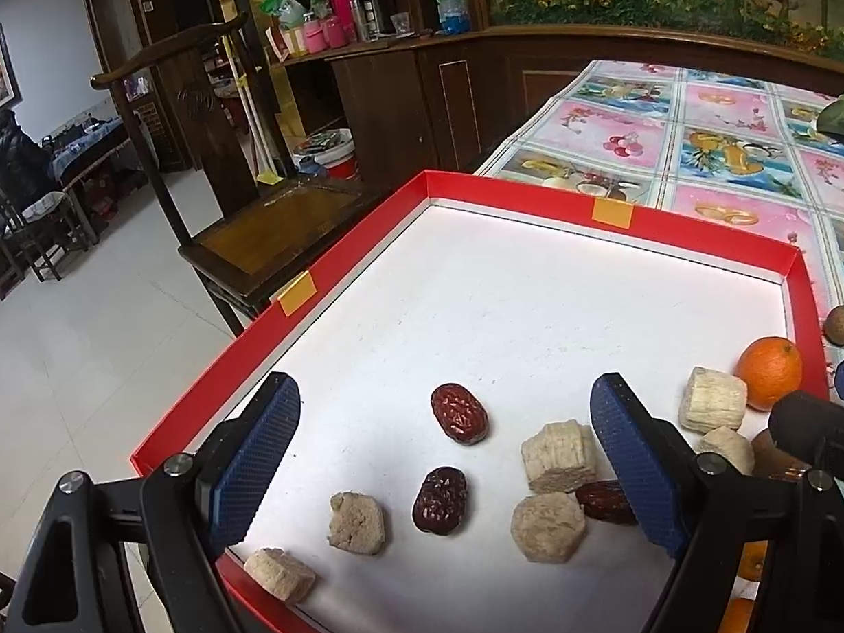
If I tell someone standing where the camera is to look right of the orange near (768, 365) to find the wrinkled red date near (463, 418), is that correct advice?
No.
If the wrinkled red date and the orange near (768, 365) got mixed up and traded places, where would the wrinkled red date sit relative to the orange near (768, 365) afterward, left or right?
Right.
